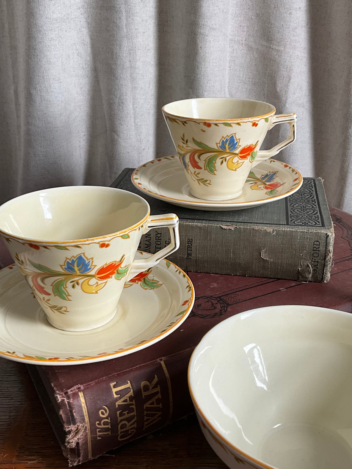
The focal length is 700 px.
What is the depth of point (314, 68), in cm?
78.5
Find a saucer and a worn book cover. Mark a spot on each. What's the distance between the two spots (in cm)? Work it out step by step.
Saucer: pixel (252, 194), depth ≈ 60.0 cm
Worn book cover: pixel (250, 236), depth ≈ 57.3 cm
Offset across the image ≈ 3.5 cm
Depth offset = 60.0 - 57.3 = 2.7 cm
Total distance = √(offset across the image² + depth offset²) = √(3.5² + 2.7²) = 4.4 cm
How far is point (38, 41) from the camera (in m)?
0.709
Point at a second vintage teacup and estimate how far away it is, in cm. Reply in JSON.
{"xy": [222, 141], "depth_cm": 55.9}
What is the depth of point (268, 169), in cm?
65.6
